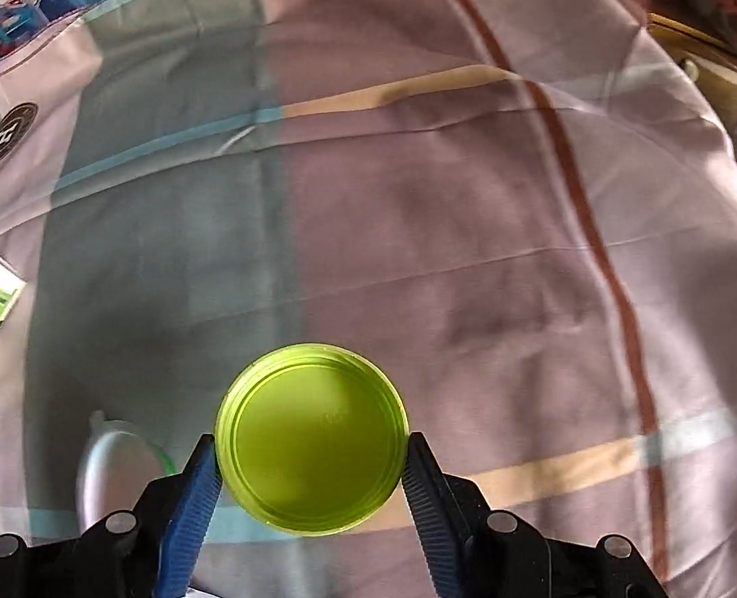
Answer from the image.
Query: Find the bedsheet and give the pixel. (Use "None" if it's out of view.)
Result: 487,178
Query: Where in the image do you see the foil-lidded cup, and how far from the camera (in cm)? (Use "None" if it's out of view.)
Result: None
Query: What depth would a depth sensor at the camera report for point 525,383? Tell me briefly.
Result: 15.5 cm from the camera.
